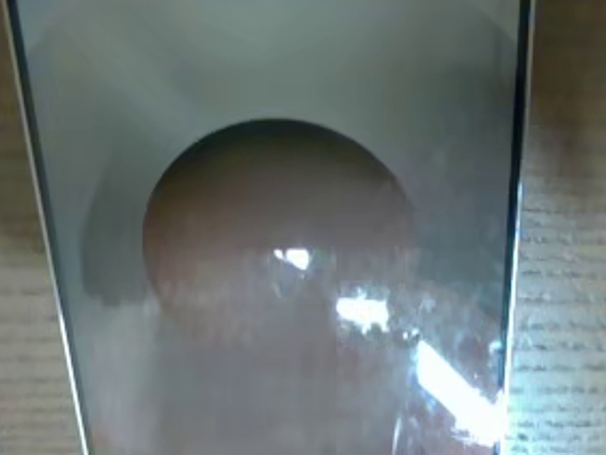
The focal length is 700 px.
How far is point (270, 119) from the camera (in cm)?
10.8
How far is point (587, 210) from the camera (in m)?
0.124
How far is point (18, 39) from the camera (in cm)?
10.4
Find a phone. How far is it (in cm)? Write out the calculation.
Location: (272, 65)
Edges: (46, 244), (514, 244)
Apparent size = 514 - 46 = 468 px
Physical size ≈ 7.7 cm
Distance = focal length * physical size / apparent size = 700 * 7.7 / 468 = 11.5 cm
